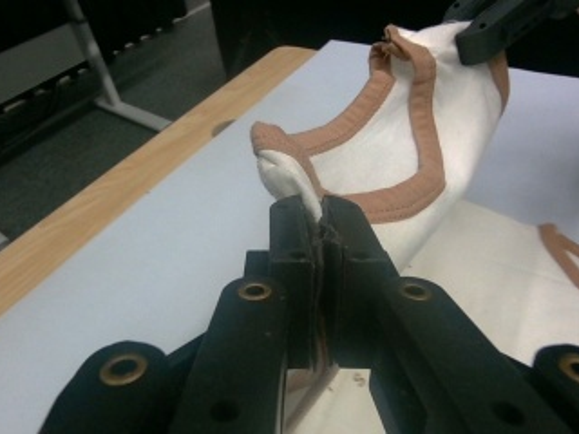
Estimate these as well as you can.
What's the camera's distance to the surface at x=424, y=89? In millimetres, please. Roughly is fine.
Answer:
about 187 millimeters
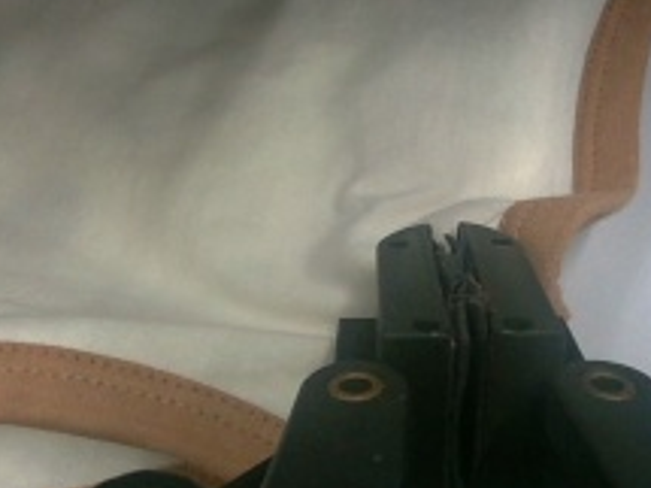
What's the camera's distance to the surface at x=295, y=19? In millimetres, please. Roughly is fine.
Answer:
about 156 millimeters
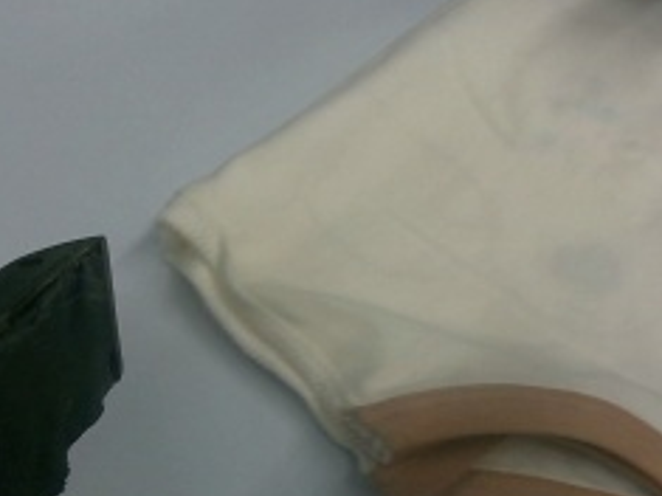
What's the camera's distance to the surface at x=556, y=240? In millimetres, please. Roughly is fine.
Answer:
about 186 millimeters
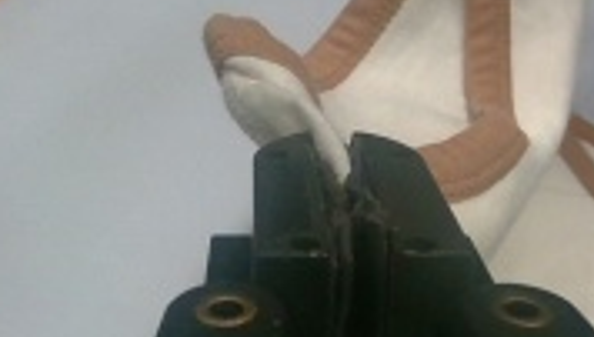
What's the camera's distance to the surface at x=108, y=235? In millimetres, please. Roughly is fine.
Answer:
about 314 millimeters
